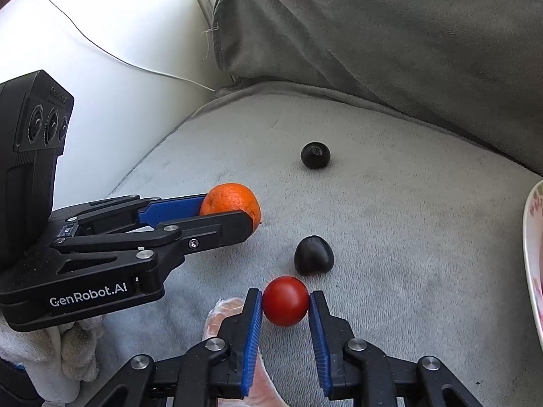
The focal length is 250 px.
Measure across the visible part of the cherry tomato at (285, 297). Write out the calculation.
Physical size ≈ 2.5 cm
Edges: (285, 276), (285, 327)
Size in the image = 327 - 276 = 51 px
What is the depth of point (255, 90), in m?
0.33
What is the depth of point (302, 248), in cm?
14.4
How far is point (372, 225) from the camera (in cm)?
16.0
